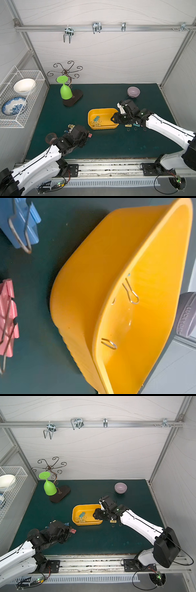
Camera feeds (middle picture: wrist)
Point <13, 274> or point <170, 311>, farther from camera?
point <170, 311>
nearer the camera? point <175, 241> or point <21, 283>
point <21, 283>
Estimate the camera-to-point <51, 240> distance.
approx. 6.4 in
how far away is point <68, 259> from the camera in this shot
approx. 7.2 in
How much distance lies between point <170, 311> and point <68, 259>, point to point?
approx. 7.7 in
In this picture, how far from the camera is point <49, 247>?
approx. 6.4 in
